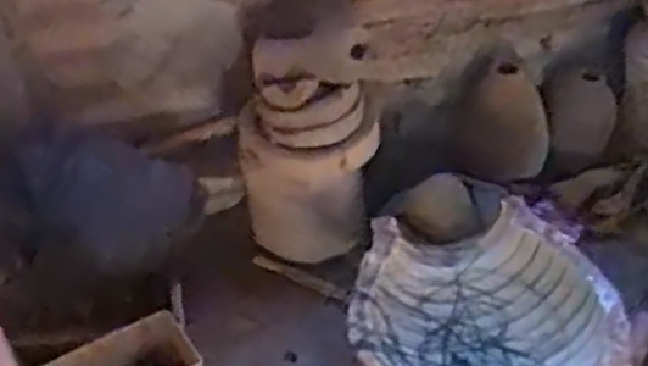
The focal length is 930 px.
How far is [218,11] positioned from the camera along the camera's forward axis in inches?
53.91

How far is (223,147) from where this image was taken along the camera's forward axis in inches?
59.78

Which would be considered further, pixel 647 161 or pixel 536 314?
pixel 647 161

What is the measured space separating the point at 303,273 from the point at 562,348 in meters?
0.39

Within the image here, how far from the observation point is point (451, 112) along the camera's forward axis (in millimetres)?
1476

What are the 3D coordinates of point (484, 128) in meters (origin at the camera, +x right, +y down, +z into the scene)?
(0.254, -0.086, 1.475)

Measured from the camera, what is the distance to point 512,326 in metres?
1.24

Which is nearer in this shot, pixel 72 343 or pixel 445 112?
pixel 72 343

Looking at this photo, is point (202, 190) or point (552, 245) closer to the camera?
point (552, 245)

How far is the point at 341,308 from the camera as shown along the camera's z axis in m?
1.29

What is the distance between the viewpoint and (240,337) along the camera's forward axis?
1.29 m

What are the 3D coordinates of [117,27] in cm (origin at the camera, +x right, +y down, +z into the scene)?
(-30.6, -23.0, 137.0)

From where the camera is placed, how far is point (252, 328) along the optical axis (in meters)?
1.30

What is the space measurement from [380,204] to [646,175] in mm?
409

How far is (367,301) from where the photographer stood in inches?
45.45

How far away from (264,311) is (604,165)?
0.57 metres

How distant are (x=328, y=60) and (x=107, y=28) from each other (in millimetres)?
333

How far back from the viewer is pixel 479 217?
1.40 metres

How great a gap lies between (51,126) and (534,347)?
0.76 meters

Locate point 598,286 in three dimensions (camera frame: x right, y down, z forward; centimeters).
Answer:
(34.5, 13.0, 116.7)

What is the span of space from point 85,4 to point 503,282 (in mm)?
709
